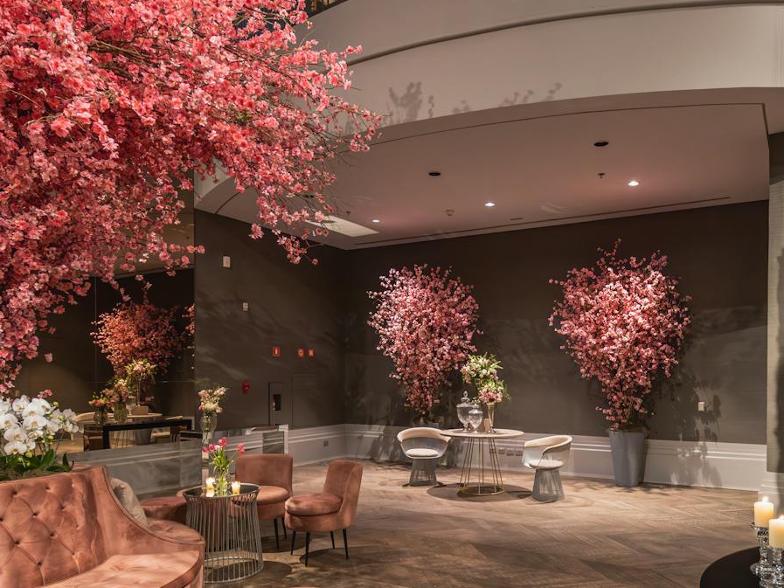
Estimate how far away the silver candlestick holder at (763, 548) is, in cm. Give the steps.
Edges: (765, 526), (760, 579)
Actual size: about 20.0 cm
Size in the image = sqrt((765 - 760)^2 + (579 - 526)^2) = 53 px
Focal length: about 630 px
Distance from the camera = focal length * actual size / size in the image = 630 * 20.0 / 53 = 237.7 cm
